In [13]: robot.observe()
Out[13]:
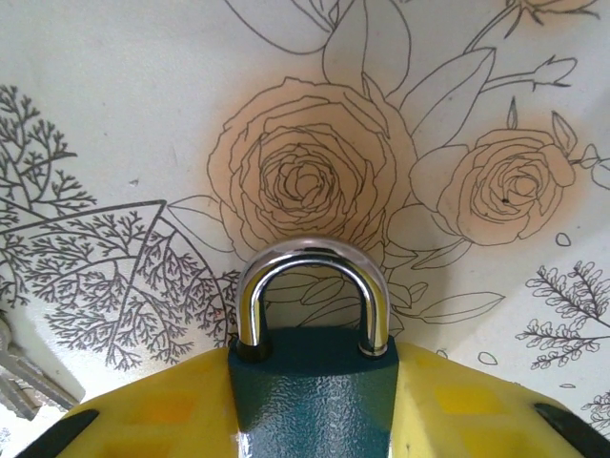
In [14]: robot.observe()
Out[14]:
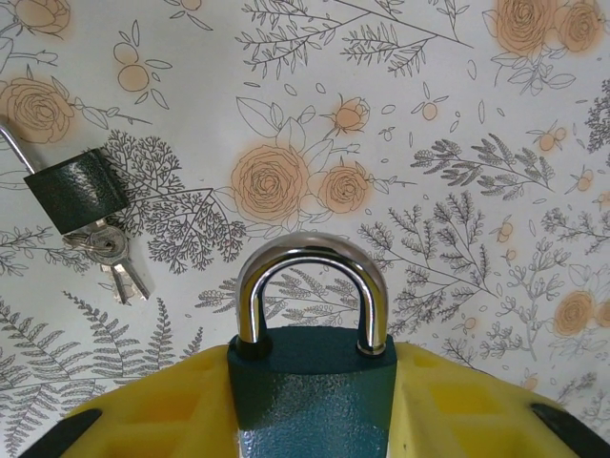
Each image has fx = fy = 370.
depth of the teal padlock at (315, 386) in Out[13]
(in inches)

3.1

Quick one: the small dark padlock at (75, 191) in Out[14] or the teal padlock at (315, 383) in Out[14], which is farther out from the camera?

small dark padlock

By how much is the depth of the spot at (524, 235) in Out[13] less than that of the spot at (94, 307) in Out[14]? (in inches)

4.1

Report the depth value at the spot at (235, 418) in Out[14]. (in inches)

3.1

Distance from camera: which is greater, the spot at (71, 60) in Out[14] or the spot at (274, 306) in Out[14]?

spot at (274, 306) in Out[14]

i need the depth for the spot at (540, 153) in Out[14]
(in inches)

9.3

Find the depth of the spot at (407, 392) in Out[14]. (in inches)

2.7

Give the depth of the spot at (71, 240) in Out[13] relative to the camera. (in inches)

3.0

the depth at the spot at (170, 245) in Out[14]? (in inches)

7.4

